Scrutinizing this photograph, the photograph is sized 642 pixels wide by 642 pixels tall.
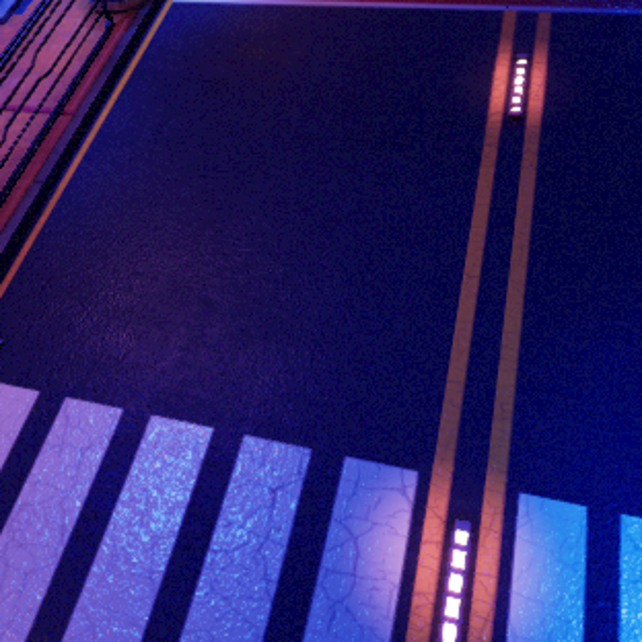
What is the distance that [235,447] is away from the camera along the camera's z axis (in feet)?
21.9

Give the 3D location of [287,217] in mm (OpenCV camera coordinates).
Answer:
(-417, -1311, 7989)

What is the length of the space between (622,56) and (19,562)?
363 inches

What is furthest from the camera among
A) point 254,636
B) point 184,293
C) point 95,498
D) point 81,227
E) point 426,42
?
point 426,42

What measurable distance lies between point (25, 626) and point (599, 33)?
9680 mm

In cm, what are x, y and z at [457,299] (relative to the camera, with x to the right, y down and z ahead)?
(147, -27, 713)

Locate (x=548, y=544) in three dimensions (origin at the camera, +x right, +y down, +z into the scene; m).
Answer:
(1.94, 1.87, 5.88)

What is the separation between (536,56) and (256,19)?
4330mm

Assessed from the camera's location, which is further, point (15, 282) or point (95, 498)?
point (15, 282)

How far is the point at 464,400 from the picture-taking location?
659 centimetres

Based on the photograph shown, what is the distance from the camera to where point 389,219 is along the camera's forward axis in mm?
7764

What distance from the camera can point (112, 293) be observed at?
7804 mm

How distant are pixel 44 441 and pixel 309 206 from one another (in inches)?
156

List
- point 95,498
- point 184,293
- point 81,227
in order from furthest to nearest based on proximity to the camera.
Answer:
1. point 81,227
2. point 184,293
3. point 95,498

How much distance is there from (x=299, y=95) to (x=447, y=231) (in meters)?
3.13

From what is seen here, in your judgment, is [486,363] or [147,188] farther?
[147,188]

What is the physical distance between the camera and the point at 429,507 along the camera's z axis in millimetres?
6161

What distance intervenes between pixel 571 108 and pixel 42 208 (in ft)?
23.1

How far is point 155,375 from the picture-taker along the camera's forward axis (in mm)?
7192

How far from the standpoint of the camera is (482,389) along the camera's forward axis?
6.61 meters

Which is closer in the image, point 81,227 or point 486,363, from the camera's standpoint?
point 486,363

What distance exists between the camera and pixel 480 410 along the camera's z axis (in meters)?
6.52

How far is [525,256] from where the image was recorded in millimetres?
7264
